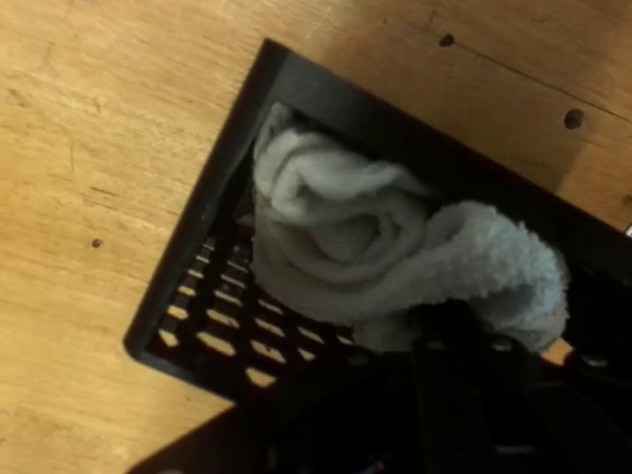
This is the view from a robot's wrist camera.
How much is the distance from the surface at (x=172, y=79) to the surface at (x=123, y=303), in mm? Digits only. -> 104
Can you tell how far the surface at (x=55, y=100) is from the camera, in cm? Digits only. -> 24.5
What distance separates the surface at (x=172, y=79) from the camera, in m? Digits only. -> 0.245
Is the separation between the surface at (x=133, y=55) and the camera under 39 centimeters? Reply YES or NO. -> YES
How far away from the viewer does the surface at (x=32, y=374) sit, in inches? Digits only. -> 10.8
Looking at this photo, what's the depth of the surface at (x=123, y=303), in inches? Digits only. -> 10.5
